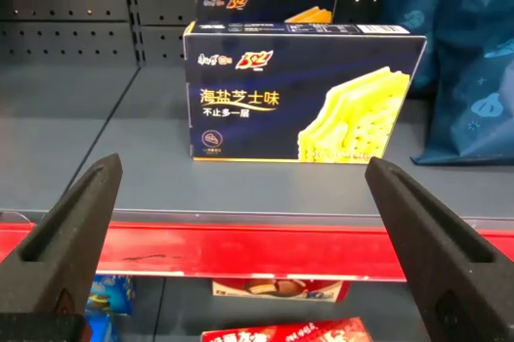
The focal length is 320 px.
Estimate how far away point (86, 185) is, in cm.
10.2
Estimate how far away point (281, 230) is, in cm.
22.6
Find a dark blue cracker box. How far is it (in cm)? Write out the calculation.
Pixel: (299, 86)
Edges: (187, 90), (404, 95)
Span in pixels = √((404 - 187)² + (95 - 90)²) = 217 px
Physical span ≈ 16.2 cm
Distance from the camera = focal length · physical span / span in pixels = 320 · 16.2 / 217 = 23.9 cm
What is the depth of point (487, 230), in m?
0.22
